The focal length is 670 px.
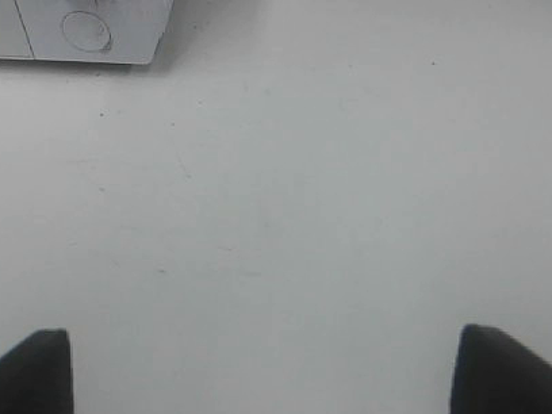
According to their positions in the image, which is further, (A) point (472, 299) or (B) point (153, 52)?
(B) point (153, 52)

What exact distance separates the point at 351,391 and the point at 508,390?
0.282 metres

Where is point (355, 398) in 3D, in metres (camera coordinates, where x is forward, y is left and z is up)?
(0.369, -0.043, -0.104)

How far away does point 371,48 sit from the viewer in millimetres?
563

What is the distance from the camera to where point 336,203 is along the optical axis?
0.456 metres

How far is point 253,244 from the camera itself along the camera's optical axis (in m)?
0.433

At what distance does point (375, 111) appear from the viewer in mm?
513

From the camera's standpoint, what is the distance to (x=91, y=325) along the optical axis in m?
0.395

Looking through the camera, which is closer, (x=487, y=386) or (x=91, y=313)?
(x=487, y=386)

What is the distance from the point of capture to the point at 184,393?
1.214 ft

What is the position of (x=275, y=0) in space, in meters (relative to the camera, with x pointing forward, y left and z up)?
(0.604, 0.001, 0.185)

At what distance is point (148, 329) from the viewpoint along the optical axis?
39.4 centimetres

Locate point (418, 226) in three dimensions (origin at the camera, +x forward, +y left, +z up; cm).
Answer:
(44.4, -9.3, -1.3)

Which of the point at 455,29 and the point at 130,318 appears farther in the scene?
the point at 455,29

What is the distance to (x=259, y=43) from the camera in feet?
1.850

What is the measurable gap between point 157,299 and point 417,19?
1.125 ft

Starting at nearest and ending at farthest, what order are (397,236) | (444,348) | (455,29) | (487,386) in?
(487,386)
(444,348)
(397,236)
(455,29)

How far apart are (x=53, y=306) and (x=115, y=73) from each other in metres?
0.214

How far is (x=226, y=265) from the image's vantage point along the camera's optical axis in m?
0.423

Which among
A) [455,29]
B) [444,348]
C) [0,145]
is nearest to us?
[444,348]

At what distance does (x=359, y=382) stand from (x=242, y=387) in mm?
64

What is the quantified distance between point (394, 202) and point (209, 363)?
0.167m

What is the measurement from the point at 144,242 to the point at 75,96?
0.514 ft
